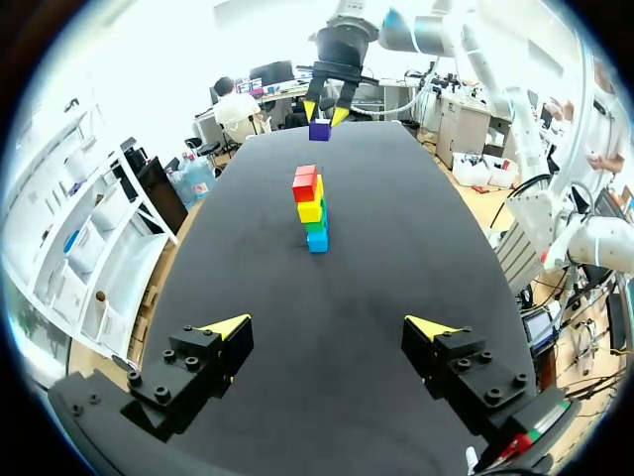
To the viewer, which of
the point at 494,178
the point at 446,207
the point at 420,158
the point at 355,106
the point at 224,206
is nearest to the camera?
the point at 446,207

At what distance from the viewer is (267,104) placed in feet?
7.078

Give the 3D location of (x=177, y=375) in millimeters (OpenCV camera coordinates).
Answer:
(-51, 45, 47)

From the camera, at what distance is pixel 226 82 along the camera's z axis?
1420 mm

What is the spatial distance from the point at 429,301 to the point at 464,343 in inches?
9.89

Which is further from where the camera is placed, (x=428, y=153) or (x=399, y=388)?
(x=428, y=153)

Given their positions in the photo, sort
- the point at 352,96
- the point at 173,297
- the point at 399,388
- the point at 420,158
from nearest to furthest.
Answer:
the point at 399,388
the point at 352,96
the point at 173,297
the point at 420,158

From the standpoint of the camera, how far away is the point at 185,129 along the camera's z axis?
79.96 inches

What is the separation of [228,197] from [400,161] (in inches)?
19.57

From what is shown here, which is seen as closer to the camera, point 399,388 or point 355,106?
point 399,388

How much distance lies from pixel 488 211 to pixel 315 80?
1.881 m

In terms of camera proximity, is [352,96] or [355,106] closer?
[352,96]

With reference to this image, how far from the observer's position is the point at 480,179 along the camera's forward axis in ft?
5.251

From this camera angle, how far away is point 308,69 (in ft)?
0.845

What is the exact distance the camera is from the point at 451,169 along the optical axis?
1.822 metres

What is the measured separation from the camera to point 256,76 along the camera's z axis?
2087 mm

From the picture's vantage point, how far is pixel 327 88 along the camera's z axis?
2182 mm

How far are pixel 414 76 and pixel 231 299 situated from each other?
2.767m

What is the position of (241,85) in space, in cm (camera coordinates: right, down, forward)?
(-112.1, -206.2, 199.7)

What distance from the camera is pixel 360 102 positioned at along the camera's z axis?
7.518 feet

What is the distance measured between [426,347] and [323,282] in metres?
0.258

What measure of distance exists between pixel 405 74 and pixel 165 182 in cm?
287.0

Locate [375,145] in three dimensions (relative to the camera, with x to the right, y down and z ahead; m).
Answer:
(0.164, -0.323, 0.626)
